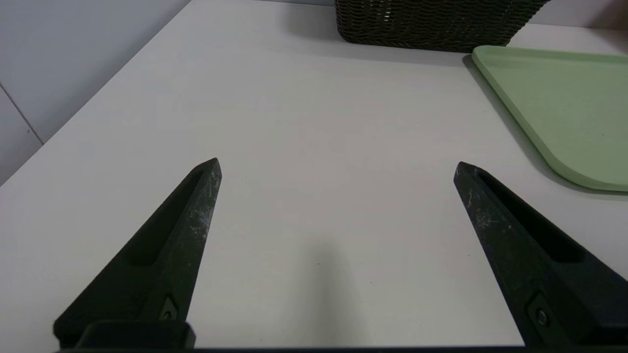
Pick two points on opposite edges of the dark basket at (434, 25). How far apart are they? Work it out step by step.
Physical size ≈ 23.7 cm
Edges: (337, 26), (522, 26)
Size in the image = 522 − 337 = 185 px
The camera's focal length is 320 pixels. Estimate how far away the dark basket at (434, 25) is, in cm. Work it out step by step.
Distance = focal length × physical size / size in the image = 320 × 23.7 / 185 = 41.0 cm
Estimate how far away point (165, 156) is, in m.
0.256
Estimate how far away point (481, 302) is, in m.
0.185
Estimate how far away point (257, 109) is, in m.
0.312
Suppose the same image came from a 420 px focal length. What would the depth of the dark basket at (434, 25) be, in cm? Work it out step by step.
Distance = focal length × physical size / size in the image = 420 × 23.7 / 185 = 53.8 cm
